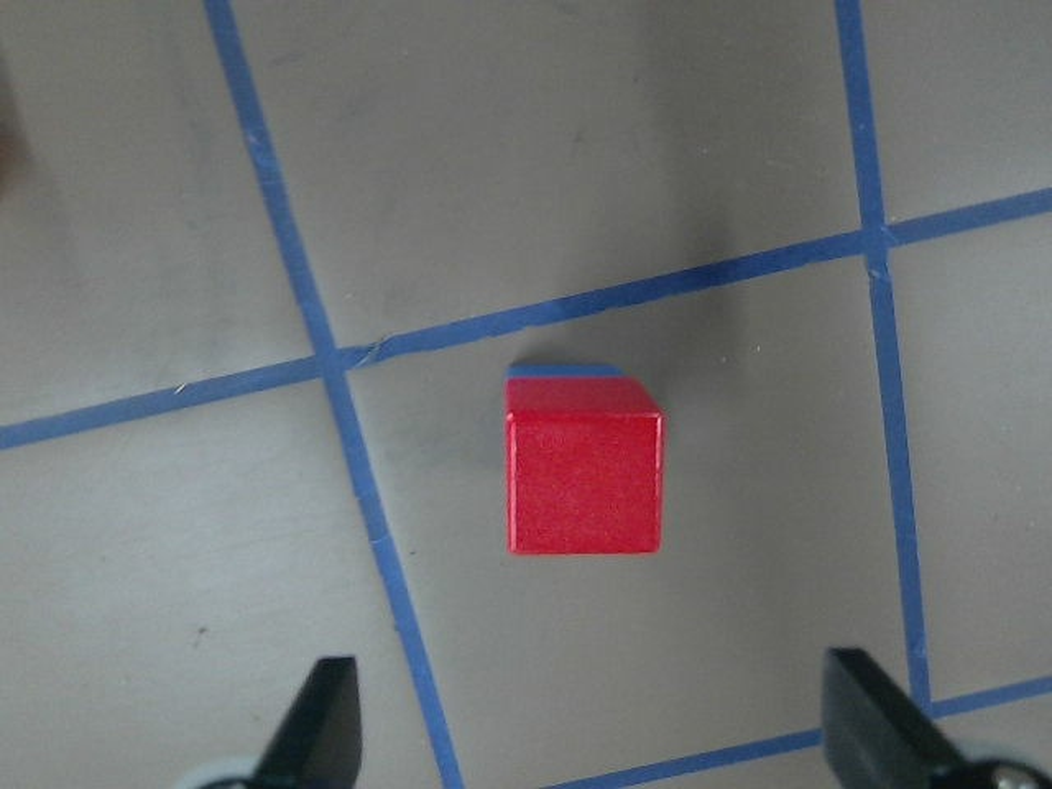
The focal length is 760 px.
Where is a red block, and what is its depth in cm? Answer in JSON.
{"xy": [585, 442], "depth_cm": 24.1}
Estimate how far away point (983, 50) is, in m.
0.307
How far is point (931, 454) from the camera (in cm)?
34.9
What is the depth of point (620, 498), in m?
0.245
